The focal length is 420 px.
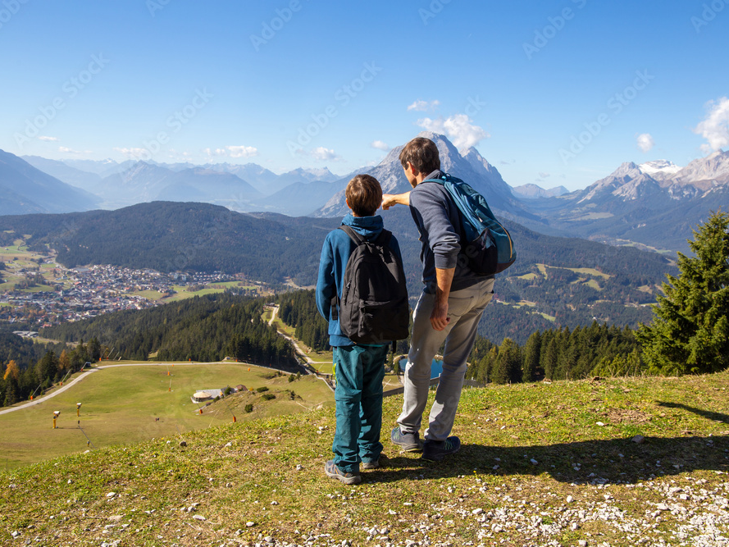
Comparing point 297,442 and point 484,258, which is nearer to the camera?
point 484,258

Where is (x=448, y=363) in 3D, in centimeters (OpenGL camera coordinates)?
(115, -122, -560)

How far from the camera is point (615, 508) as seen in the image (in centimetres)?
438

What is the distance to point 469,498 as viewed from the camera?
4.73 m

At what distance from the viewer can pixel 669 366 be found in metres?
18.3

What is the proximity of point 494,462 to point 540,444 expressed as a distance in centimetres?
107

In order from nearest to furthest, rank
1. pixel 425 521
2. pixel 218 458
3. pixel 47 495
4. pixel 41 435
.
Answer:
pixel 425 521 < pixel 47 495 < pixel 218 458 < pixel 41 435

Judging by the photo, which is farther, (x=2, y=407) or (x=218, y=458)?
(x=2, y=407)

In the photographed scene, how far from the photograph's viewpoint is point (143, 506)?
16.2 ft

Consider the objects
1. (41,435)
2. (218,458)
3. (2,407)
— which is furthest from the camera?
(2,407)

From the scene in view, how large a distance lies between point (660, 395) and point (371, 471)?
6531 mm

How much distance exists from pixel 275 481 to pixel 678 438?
596 cm

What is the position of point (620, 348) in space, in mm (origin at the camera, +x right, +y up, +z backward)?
(34464, -10010, -54371)

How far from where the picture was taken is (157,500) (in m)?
5.05

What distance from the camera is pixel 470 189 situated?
5.18m

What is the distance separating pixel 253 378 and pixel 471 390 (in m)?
59.0

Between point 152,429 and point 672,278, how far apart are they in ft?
120

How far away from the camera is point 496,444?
628 cm

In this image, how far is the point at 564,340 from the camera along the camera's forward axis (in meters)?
60.2

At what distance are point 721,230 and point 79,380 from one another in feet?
240

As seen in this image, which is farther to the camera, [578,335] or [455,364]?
[578,335]

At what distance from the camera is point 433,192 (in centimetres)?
494

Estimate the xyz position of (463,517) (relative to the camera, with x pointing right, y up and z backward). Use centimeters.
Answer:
(106, -259, -435)
